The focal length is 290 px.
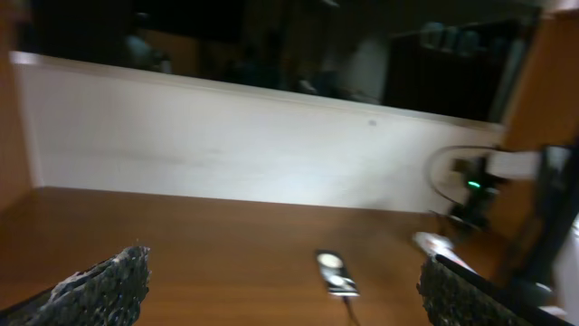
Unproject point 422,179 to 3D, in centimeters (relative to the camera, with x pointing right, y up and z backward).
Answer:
(51.6, -6.4, -114.5)

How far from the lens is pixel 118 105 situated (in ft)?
2.839

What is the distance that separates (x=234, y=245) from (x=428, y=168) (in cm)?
79.6

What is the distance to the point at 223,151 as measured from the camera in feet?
3.169

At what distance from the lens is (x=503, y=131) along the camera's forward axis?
1154 mm

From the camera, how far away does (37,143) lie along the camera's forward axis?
85.7 cm

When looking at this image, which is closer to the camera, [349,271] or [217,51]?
[349,271]

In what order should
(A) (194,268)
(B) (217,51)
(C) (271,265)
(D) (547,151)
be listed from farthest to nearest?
(B) (217,51)
(C) (271,265)
(A) (194,268)
(D) (547,151)

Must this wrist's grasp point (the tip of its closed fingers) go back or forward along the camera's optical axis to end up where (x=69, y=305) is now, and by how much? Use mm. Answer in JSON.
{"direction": "back", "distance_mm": 32}

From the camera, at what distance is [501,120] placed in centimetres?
117.7

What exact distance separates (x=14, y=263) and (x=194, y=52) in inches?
27.10

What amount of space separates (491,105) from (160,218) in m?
1.270

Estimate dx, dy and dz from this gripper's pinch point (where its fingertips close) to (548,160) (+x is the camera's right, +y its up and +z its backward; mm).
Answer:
(466, 38, -427)

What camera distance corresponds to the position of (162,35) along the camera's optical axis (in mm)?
886

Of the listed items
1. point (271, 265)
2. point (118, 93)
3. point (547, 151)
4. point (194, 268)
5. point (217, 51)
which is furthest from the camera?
point (217, 51)

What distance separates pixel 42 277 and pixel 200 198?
18.58 inches

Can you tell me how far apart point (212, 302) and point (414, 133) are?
877mm

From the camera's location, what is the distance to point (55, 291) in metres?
0.066

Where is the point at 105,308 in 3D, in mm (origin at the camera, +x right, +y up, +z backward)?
(-49, -38, -77)

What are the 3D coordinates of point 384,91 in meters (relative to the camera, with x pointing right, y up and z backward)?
(0.340, 0.259, -1.062)

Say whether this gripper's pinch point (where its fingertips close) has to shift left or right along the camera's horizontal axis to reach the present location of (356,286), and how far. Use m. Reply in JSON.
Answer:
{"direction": "right", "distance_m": 0.161}

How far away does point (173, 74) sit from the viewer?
88.9cm

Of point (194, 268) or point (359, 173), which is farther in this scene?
point (359, 173)

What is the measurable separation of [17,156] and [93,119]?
0.215m

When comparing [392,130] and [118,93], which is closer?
[118,93]

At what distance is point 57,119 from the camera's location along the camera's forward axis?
2.779 ft

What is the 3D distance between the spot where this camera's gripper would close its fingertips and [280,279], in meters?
0.632
